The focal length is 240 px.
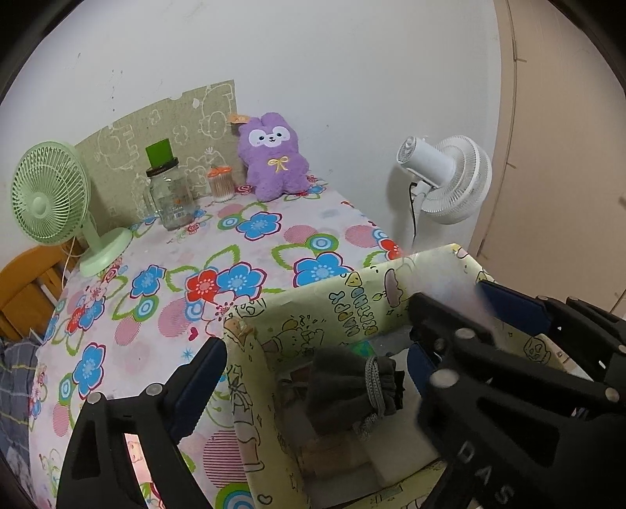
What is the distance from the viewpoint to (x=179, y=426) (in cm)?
6.1

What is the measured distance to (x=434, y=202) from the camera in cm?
61.0

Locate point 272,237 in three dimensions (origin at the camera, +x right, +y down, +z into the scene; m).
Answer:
(-0.070, -0.059, 0.380)

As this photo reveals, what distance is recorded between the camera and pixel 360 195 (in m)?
0.742

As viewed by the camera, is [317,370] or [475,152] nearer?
[317,370]

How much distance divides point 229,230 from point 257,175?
0.139 m

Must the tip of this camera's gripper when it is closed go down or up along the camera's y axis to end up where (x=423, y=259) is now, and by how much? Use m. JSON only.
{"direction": "up", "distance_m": 0.046}

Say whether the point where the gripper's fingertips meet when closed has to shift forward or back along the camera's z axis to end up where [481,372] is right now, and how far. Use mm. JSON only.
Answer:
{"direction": "back", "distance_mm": 74}

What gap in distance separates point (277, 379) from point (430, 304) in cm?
14.1

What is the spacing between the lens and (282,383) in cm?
18.8

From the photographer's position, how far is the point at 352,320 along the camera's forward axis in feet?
0.597

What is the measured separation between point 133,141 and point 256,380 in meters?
0.603

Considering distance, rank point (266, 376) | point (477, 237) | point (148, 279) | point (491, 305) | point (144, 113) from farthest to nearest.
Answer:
point (477, 237) > point (144, 113) > point (148, 279) > point (266, 376) > point (491, 305)

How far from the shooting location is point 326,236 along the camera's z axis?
0.370 metres

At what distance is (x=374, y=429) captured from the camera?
5.27 inches

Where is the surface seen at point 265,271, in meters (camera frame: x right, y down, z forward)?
(-0.068, -0.003, 0.321)

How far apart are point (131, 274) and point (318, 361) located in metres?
0.396

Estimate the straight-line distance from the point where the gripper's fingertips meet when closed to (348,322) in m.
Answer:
0.058

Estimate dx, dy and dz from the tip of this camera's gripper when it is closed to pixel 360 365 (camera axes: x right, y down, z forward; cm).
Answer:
(2.6, 1.9, 0.3)

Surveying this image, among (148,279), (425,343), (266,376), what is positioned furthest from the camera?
(148,279)

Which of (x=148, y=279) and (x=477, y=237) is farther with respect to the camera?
(x=477, y=237)

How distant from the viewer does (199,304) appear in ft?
0.935

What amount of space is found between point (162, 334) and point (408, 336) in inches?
11.16

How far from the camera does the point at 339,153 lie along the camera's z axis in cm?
62.4

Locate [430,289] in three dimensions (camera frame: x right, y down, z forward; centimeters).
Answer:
(10.0, 1.3, 19.4)

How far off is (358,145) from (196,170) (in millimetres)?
453
